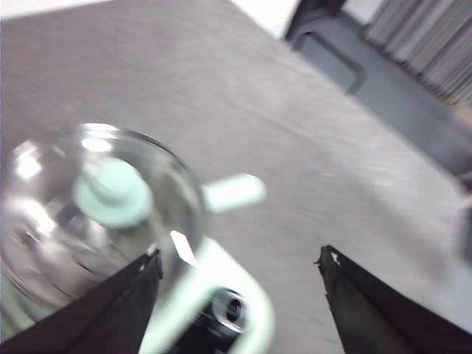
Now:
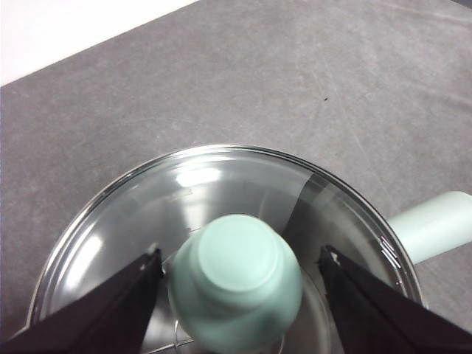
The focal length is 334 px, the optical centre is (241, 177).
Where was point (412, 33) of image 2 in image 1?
[263, 71]
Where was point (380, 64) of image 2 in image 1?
[236, 89]
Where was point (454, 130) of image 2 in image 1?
[275, 144]
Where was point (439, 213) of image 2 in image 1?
[236, 182]
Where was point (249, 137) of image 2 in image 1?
[130, 126]
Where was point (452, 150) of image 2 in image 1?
[271, 156]
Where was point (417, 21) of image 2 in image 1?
[268, 63]
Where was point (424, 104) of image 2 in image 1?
[260, 123]
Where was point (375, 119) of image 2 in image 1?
[226, 128]
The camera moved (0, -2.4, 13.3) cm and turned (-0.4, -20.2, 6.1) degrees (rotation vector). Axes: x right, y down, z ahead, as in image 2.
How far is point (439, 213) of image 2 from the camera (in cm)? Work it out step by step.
In image 1: (236, 182)
Lens distortion: small
Corrected for the turn = (236, 182) rotated by (0.4, 20.2, -6.1) degrees = (358, 174)
Shift in x = 358 - 439 = -81 px
Pixels from centre = 358 - 241 = 117 px
Depth = (focal length × move right - pixels from centre × move ahead) / shift = (334 × 0 - 117 × 13.3) / (-81) = (0 - 1556.1) / (-81) = -1556.1 / (-81) = 19.2 cm
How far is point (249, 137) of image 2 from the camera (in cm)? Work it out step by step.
In image 1: (130, 126)
Lens distortion: small
Corrected for the turn = (130, 126) rotated by (0.4, 20.2, -6.1) degrees = (247, 132)
Shift in y = 132 - 137 = -5 px, too small to triangulate
Depth ≈ 38.1 cm
